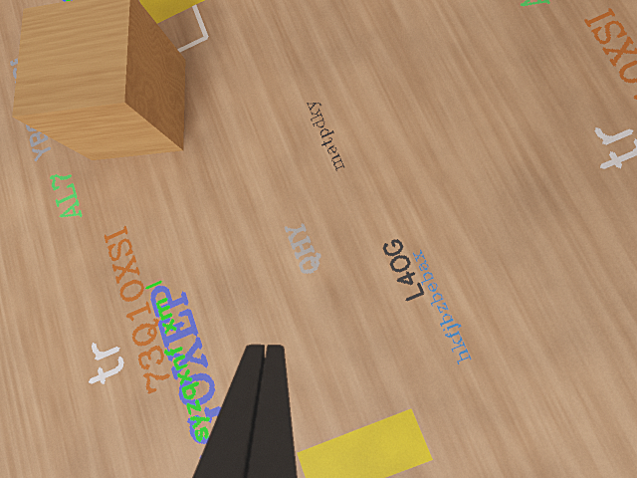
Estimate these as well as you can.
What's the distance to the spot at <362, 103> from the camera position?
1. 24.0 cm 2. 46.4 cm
1.
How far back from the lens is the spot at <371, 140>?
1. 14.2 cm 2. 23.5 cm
2.
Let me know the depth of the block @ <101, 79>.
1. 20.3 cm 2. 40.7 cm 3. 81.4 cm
1.
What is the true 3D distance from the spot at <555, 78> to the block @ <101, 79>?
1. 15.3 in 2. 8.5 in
2.
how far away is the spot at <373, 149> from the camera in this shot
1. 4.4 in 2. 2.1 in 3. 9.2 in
3.
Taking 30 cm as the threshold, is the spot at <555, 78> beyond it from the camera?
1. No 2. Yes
1.
